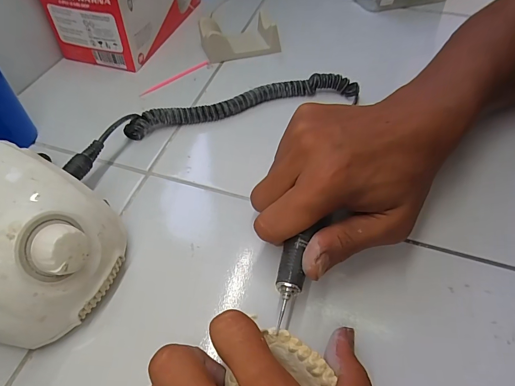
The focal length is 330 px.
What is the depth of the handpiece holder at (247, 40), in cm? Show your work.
Endpoints: (201, 42), (278, 30)
Actual span ≈ 9.7 cm
Span in the image = √((278 - 201)² + (42 - 30)²) = 78 px
Distance from the camera = focal length · actual span / span in the image = 330 · 9.7 / 78 = 41.0 cm
